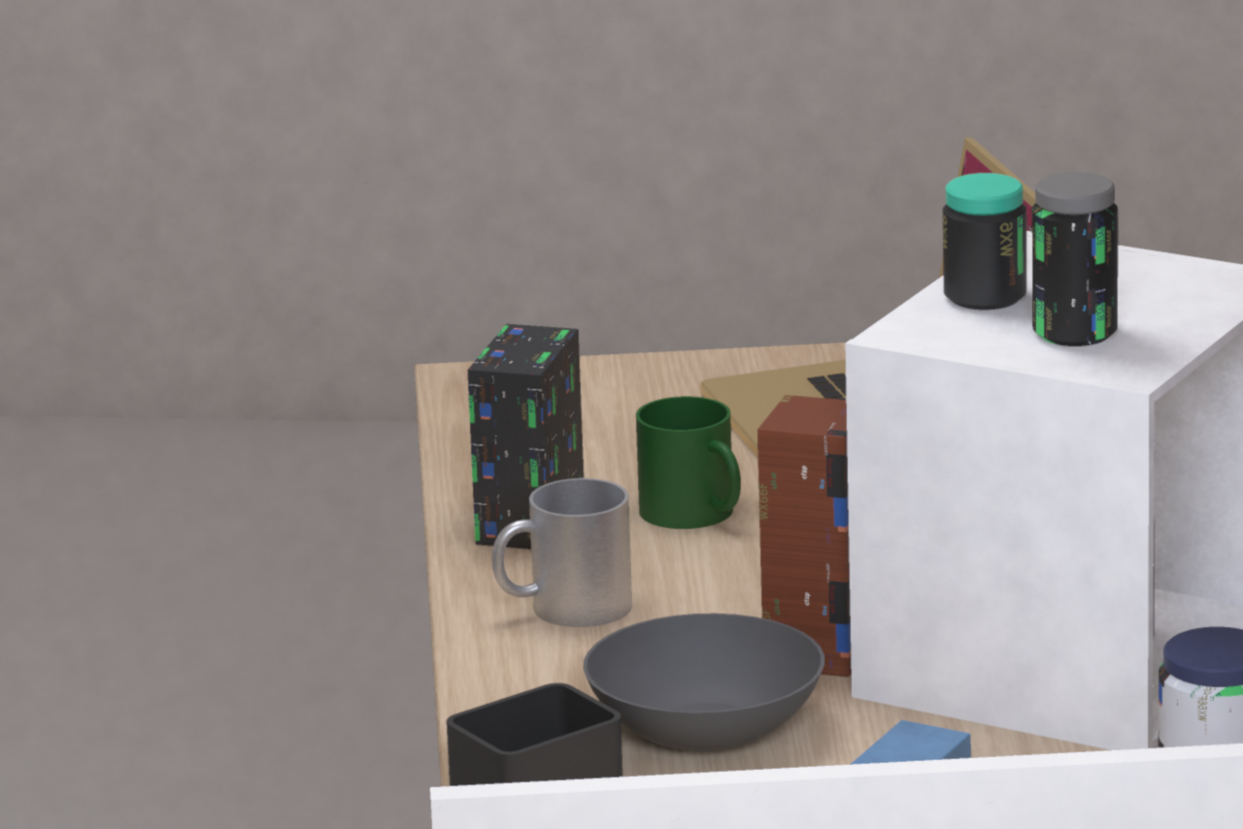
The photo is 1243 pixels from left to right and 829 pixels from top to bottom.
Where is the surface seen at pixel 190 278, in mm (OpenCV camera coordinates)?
(-558, -177, 7103)

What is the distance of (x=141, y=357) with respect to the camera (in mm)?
7153

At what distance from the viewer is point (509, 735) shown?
4.236 metres

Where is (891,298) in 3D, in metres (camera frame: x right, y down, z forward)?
(0.345, -0.148, 6.998)

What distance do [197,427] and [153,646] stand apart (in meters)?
0.699

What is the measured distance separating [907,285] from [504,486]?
2398 millimetres

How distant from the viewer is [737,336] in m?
7.042

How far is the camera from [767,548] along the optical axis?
4378 millimetres

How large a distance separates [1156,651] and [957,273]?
14.11 inches

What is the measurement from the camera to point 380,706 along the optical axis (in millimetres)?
6320

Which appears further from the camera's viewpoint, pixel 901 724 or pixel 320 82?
pixel 320 82

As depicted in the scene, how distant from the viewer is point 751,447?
4849 millimetres

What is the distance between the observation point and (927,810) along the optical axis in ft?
12.718

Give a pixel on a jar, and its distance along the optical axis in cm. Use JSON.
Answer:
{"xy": [985, 242], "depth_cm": 428.3}

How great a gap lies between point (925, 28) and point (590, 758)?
110.67 inches

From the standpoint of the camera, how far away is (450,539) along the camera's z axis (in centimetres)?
468.9

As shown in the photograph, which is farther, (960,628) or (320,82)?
(320,82)
